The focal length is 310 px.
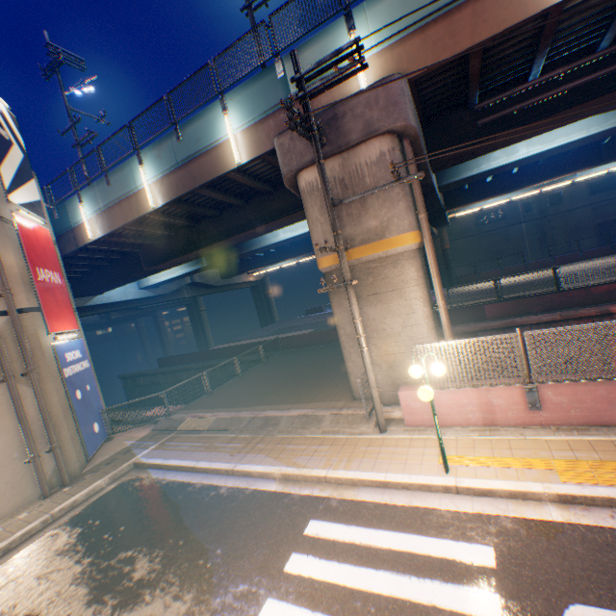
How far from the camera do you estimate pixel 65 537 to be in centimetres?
750

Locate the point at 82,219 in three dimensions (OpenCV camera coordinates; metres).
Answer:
(-11.97, -4.67, 16.33)

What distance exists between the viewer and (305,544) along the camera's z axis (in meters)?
5.57

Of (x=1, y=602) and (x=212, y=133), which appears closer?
(x=1, y=602)

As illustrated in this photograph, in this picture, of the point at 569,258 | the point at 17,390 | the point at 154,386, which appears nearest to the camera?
the point at 17,390

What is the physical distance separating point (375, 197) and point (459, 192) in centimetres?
2115

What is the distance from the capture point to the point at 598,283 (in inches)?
563

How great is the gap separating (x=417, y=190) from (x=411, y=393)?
5730 millimetres

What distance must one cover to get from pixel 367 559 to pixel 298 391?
795cm

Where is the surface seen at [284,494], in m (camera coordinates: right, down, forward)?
(-0.54, 4.29, 7.10)

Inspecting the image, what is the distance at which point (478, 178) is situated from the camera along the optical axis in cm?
1709

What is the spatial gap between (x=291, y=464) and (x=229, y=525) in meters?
1.91

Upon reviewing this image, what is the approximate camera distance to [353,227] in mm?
9406

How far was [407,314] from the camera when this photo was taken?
30.2 ft

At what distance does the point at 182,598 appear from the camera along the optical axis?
5.11m

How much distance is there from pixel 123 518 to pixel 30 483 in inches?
161

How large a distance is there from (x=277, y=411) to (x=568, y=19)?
1431 centimetres

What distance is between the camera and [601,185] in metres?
38.1

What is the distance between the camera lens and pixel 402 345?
9422 millimetres

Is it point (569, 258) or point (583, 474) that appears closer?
point (583, 474)

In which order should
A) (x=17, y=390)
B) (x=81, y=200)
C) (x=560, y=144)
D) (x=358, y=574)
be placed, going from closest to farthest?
(x=358, y=574) < (x=17, y=390) < (x=560, y=144) < (x=81, y=200)

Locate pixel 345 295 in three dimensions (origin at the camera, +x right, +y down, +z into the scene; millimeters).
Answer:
(1197, -420, 9953)

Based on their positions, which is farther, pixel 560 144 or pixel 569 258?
pixel 569 258
